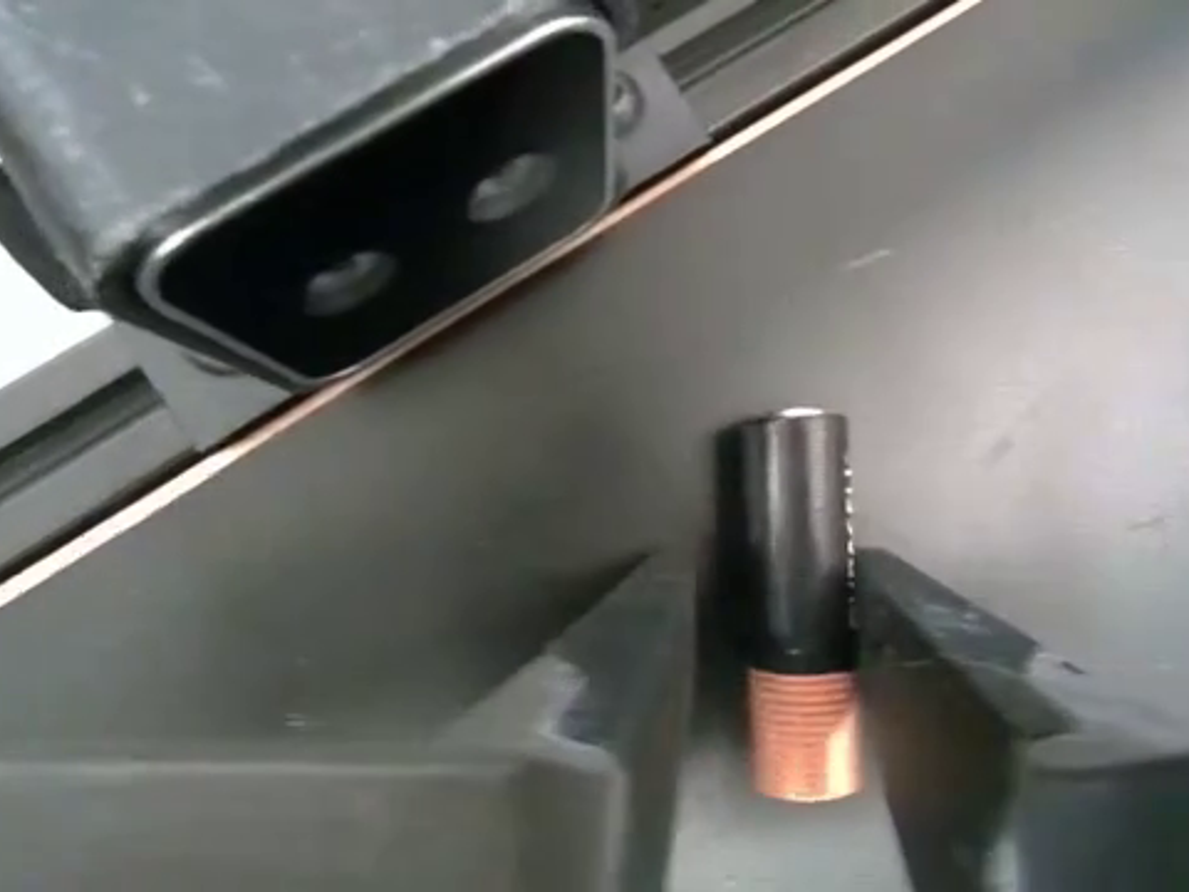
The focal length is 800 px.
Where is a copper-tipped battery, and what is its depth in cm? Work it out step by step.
Location: (793, 556)
Edge pixels: (785, 412), (800, 801)
Size in pixels = sqrt((800 - 785)^2 + (801 - 412)^2) = 389 px
True size ≈ 4.7 cm
Depth = focal length * true size / size in pixels = 800 * 4.7 / 389 = 9.7 cm
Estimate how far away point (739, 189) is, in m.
0.112
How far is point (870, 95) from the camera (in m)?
0.114
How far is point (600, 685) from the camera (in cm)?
6.8
